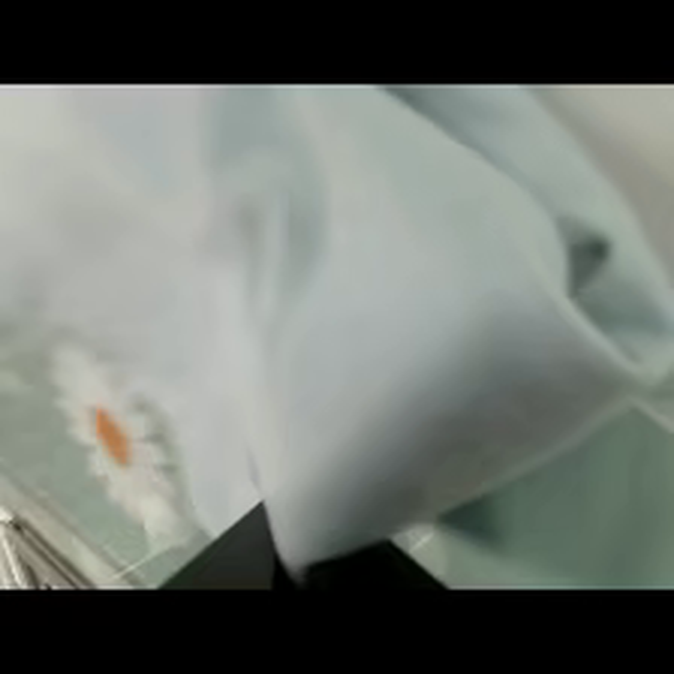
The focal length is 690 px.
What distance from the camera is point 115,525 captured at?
1.480 ft

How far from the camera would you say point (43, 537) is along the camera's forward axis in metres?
0.58

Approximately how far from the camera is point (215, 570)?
135mm

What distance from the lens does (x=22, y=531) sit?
59.7 cm

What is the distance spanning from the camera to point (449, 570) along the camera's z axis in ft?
0.67

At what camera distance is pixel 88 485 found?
45.7 cm
